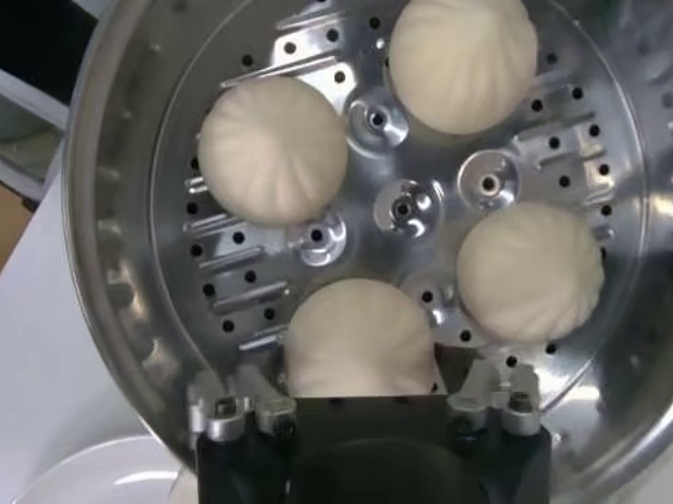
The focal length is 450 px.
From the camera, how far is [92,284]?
18.1 cm

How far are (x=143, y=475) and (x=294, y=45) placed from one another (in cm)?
37.2

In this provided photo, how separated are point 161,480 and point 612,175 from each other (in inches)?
16.52

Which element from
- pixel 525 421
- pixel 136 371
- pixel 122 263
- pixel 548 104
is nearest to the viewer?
pixel 525 421

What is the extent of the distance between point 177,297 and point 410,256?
0.131 m

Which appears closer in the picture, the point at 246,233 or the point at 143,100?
the point at 143,100

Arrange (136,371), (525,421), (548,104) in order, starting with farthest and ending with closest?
(548,104)
(136,371)
(525,421)

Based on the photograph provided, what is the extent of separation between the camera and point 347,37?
25.2cm

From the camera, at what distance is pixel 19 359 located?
40.7cm

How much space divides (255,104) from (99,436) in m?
0.354

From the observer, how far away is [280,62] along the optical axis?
0.253 meters

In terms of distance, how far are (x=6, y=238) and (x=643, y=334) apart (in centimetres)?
135.9

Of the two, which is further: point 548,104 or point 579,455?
point 548,104

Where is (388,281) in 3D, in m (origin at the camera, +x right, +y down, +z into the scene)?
(0.029, 0.016, 0.252)

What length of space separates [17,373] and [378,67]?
0.406 meters

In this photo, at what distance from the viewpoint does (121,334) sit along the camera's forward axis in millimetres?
185

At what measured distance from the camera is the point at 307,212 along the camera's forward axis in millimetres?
227

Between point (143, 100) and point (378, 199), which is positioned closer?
point (143, 100)

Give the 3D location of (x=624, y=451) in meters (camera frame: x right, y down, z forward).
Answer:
(0.122, 0.084, 0.185)

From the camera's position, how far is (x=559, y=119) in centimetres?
23.9

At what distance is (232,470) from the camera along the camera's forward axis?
0.409 ft

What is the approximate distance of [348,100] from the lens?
0.253 meters

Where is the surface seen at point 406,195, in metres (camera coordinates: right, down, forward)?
(0.039, -0.031, 0.250)
